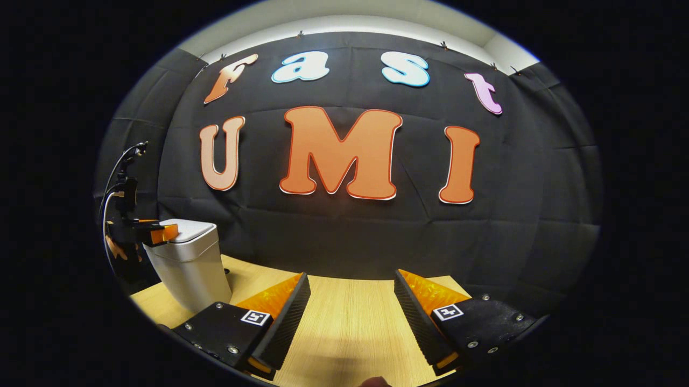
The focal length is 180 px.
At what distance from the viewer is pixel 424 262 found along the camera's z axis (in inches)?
24.77

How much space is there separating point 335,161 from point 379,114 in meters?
0.24

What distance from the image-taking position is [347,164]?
54.3 centimetres

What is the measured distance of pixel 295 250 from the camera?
630 millimetres

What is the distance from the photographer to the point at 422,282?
110mm

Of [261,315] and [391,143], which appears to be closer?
[261,315]

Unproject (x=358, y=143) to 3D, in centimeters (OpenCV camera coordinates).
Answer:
(4.3, -19.7, 53.0)

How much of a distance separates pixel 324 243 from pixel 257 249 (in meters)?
0.30

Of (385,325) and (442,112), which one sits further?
(442,112)

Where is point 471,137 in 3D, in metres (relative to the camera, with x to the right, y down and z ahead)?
(0.507, -0.272, 0.515)

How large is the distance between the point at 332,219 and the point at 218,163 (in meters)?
0.53

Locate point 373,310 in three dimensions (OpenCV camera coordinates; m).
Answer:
(0.100, 0.440, 0.468)

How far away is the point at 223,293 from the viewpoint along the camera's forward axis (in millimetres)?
364

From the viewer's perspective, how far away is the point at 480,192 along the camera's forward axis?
1.823 feet

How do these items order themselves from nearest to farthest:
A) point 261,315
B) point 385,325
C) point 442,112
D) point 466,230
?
point 261,315, point 385,325, point 442,112, point 466,230

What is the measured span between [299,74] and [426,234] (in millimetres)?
887

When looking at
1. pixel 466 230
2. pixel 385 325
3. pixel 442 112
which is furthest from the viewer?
pixel 466 230

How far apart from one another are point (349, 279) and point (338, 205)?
380 millimetres

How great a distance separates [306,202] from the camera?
58.0 cm

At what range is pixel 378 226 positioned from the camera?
593 mm

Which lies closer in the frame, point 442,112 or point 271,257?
point 442,112

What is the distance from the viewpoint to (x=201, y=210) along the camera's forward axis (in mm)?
593

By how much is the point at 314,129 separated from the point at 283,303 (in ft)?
1.82
